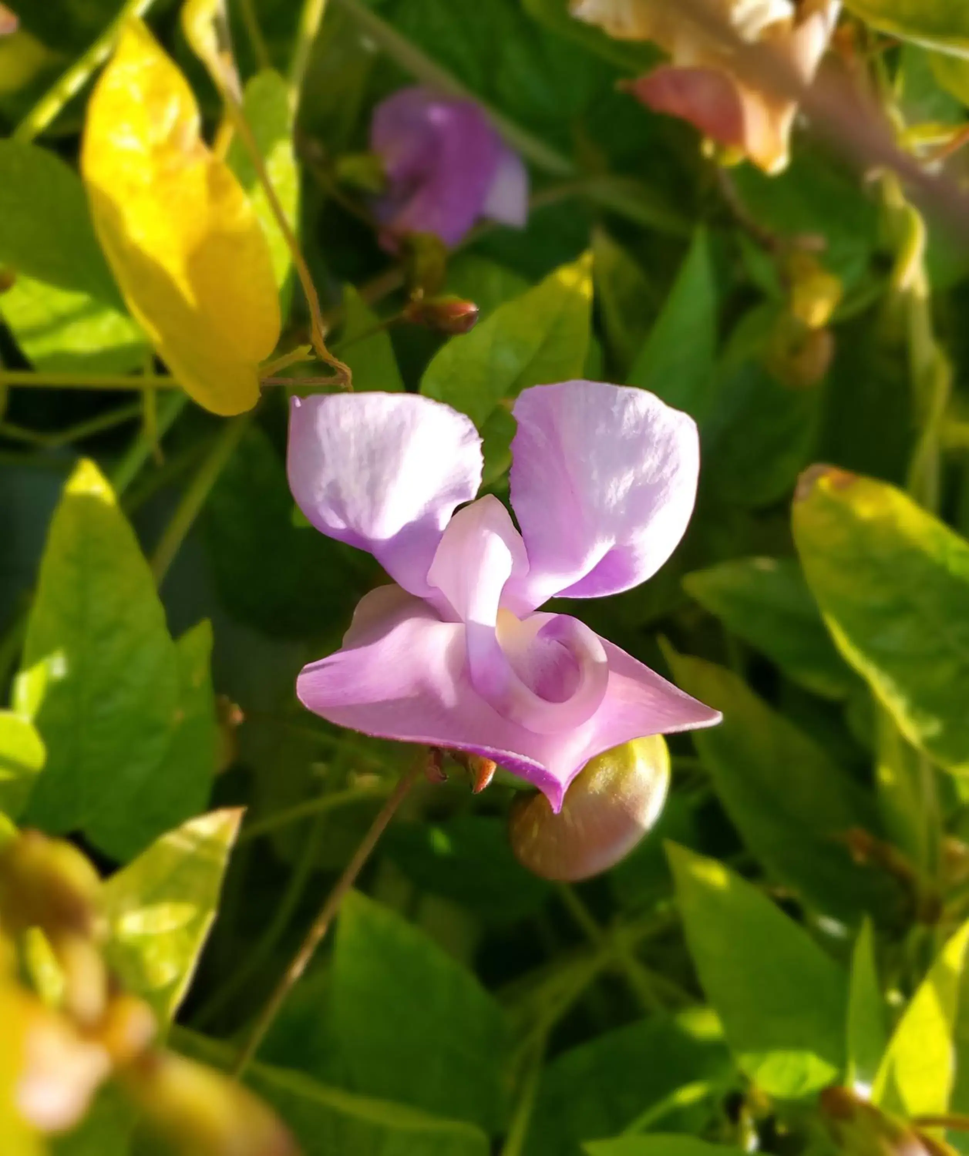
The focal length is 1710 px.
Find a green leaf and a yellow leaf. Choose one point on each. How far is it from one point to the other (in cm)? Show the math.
Green leaf: pixel (110, 683), depth ≈ 18.1 cm
Yellow leaf: pixel (178, 229), depth ≈ 16.8 cm
Offset across the image ≈ 4.7 cm
Depth offset = 18.1 - 16.8 = 1.3 cm
Straight-line distance = √(offset across the image² + depth offset²) = √(4.7² + 1.3²) = 4.9 cm
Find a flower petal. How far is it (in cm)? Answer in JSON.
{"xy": [452, 712], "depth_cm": 15.1}
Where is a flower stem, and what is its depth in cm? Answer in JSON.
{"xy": [325, 916], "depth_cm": 18.0}
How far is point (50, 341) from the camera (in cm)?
19.4
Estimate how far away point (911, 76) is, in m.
0.239
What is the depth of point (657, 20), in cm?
20.2
